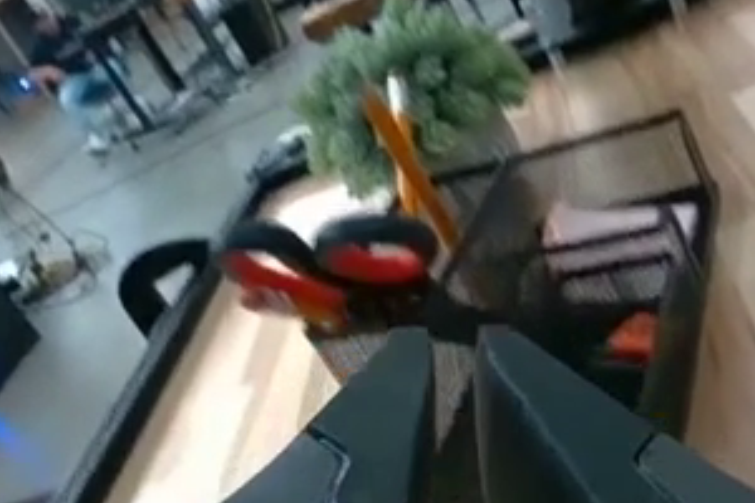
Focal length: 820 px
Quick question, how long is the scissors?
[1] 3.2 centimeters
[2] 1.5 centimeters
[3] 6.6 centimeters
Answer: 3
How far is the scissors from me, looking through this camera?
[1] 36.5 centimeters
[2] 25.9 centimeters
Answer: 2
